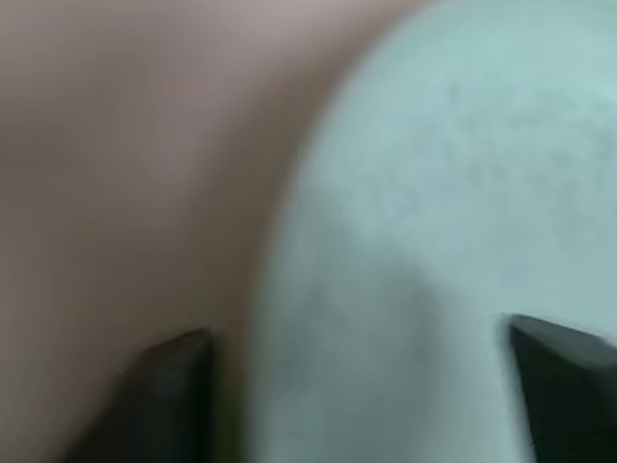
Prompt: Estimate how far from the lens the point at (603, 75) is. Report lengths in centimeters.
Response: approximately 16.6 cm

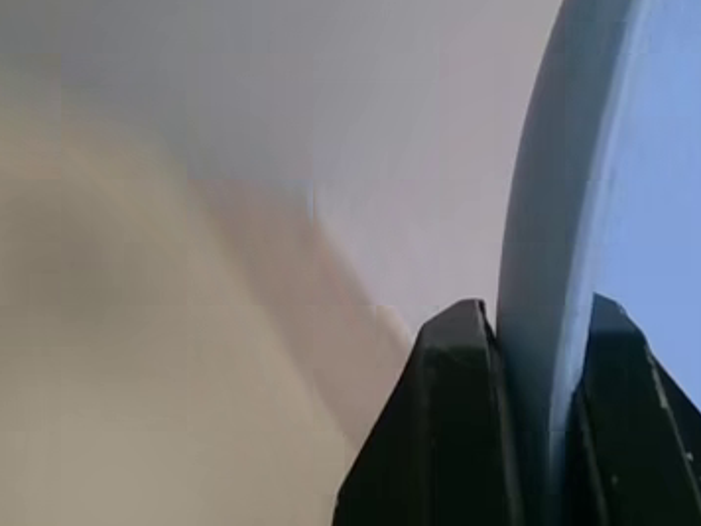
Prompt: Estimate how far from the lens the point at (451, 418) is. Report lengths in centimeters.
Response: approximately 6.5 cm

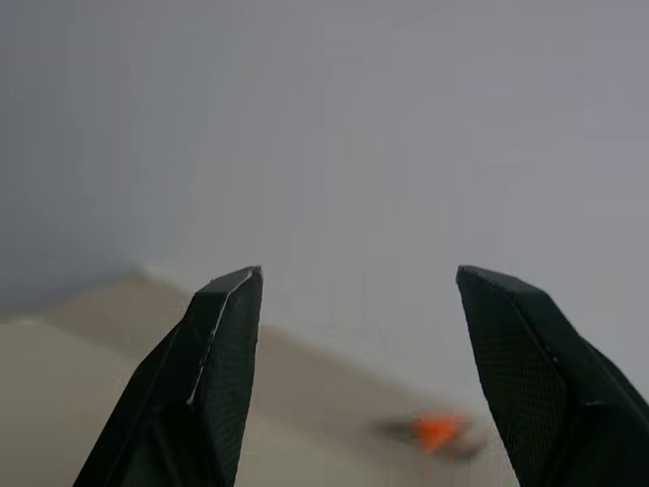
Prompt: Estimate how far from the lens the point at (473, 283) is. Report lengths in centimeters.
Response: approximately 9.7 cm

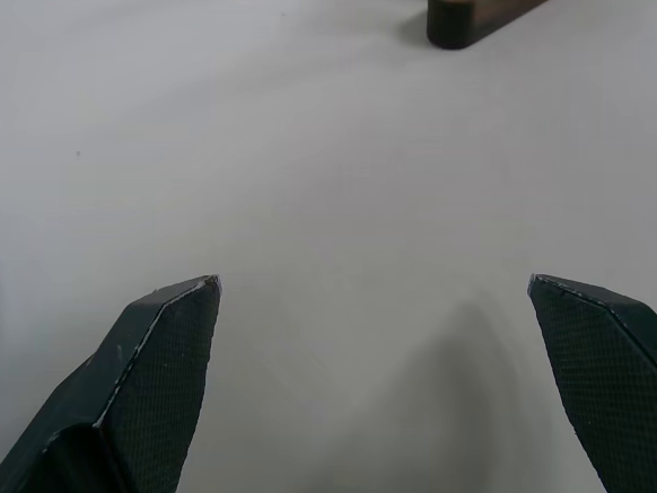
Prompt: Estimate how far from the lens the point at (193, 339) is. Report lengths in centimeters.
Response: approximately 8.5 cm

